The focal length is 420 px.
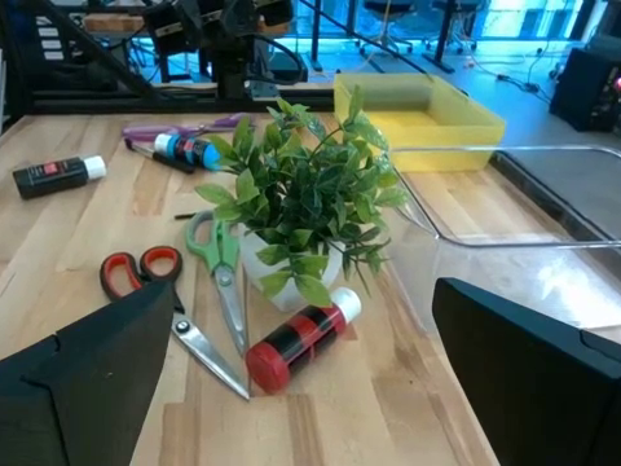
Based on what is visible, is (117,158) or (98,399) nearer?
(98,399)

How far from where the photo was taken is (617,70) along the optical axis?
295.8cm

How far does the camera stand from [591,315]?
38.0 centimetres

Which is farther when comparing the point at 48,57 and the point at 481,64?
the point at 481,64

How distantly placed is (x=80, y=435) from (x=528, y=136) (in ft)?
11.30

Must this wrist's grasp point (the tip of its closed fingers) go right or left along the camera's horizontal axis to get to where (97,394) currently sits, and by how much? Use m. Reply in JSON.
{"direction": "left", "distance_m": 0.036}

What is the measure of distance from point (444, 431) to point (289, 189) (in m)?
0.19

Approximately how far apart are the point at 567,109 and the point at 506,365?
12.580 feet

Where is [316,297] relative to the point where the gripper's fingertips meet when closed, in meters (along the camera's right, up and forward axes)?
(0.003, -0.027, 0.190)

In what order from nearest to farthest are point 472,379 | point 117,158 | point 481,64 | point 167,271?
point 472,379, point 167,271, point 117,158, point 481,64

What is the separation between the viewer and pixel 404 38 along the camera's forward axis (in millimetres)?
4712

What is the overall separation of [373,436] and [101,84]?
742 mm

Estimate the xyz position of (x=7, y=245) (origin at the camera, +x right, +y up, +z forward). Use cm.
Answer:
(-30.5, -1.2, 39.7)

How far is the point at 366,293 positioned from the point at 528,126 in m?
3.34

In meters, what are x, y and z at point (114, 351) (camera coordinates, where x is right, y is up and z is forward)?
(-0.035, -0.021, 0.072)

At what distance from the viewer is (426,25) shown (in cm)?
467.6

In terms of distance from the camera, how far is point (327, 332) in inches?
12.21

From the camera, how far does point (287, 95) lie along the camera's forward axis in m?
0.78

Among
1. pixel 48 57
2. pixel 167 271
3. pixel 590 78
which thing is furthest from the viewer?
pixel 590 78

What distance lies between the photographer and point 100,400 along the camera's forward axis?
6.7 centimetres

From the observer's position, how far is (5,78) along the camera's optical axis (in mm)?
622

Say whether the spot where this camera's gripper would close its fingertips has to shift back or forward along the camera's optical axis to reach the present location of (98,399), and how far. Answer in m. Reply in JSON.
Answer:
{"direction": "back", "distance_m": 0.043}

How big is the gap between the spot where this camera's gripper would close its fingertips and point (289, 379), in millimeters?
194

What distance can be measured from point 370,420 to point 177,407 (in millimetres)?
130

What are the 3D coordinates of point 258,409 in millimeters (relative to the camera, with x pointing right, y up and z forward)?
(-36, -119, 282)

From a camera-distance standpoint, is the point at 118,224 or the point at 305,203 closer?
the point at 305,203

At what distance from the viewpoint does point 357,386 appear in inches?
11.99
